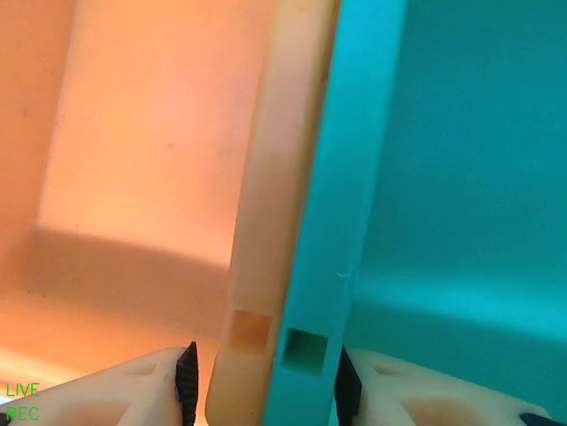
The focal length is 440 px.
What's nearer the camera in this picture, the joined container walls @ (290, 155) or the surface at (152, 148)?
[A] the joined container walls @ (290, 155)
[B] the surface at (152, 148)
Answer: [A] the joined container walls @ (290, 155)
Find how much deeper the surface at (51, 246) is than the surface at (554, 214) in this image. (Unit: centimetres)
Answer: 2.6 cm.
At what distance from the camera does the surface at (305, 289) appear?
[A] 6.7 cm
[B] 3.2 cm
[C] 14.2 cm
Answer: [A] 6.7 cm
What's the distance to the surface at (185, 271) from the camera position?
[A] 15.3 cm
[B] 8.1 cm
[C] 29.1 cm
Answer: [A] 15.3 cm
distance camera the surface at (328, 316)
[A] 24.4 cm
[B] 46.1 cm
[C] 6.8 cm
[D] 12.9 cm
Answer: [C] 6.8 cm
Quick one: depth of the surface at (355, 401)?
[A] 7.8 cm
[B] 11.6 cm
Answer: [A] 7.8 cm
